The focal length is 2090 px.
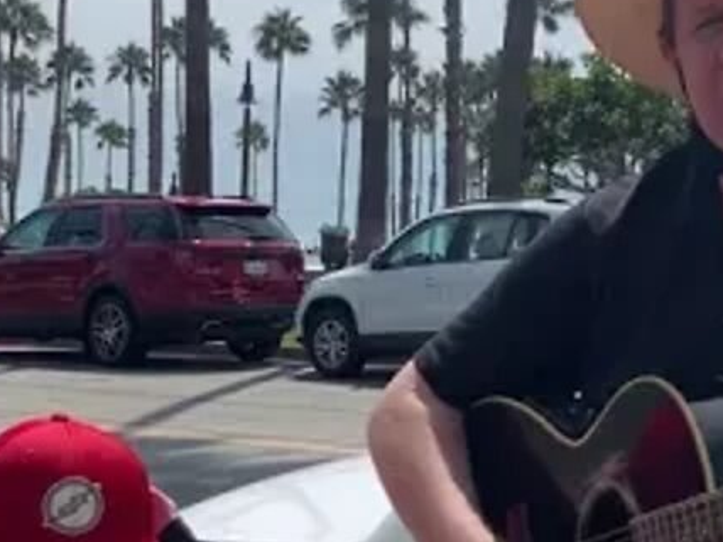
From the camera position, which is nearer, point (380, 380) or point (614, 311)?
point (614, 311)

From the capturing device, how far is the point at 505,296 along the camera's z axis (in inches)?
100

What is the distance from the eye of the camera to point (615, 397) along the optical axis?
2.37 m

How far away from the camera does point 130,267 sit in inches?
807

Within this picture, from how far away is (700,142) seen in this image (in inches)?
94.9

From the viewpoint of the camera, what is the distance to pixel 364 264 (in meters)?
19.5

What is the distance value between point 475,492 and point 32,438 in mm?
538

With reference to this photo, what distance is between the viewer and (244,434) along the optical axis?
13.8 metres

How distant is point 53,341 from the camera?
2288 centimetres

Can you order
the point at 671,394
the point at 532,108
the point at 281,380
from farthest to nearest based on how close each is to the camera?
the point at 532,108 > the point at 281,380 > the point at 671,394

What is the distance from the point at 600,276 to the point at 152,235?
59.6ft

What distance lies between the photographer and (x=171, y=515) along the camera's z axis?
283cm

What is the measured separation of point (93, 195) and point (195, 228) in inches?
54.2

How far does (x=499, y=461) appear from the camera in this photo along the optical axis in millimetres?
2552

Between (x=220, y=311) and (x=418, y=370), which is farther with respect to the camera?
(x=220, y=311)

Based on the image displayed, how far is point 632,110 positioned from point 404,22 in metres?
33.9

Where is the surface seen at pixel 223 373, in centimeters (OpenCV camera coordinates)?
(-126, 95, 1961)

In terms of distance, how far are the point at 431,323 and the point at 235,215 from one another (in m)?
3.54

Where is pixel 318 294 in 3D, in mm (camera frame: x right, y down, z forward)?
(-390, 217, 19391)

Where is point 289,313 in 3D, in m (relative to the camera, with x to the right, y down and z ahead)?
(-0.70, 0.42, 20.77)

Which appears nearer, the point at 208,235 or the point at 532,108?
the point at 208,235

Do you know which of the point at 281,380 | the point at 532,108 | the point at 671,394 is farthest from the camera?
the point at 532,108

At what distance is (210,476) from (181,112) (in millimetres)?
17428
